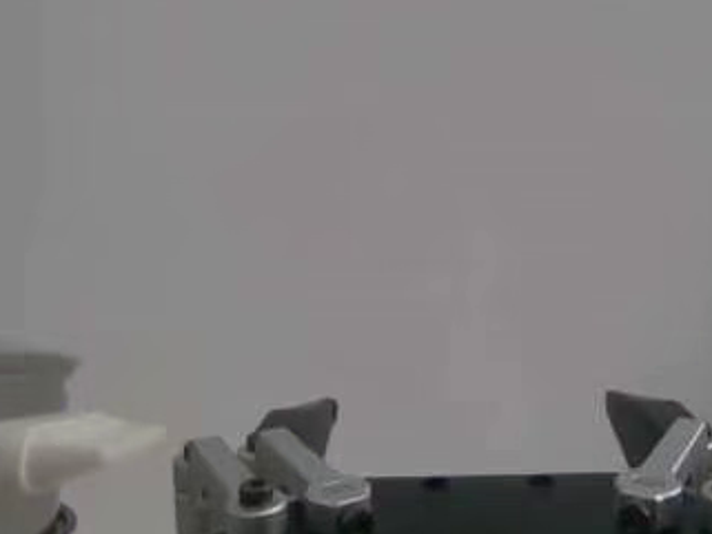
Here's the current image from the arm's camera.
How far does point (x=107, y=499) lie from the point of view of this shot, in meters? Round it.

~0.64 meters.

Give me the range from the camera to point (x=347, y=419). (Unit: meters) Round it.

~0.64 meters.

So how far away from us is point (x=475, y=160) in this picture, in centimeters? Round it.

~65 centimeters.

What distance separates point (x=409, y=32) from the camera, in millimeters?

~663 millimeters.

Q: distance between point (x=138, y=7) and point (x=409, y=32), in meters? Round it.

~0.25 meters.

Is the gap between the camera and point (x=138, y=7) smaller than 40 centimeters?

No.

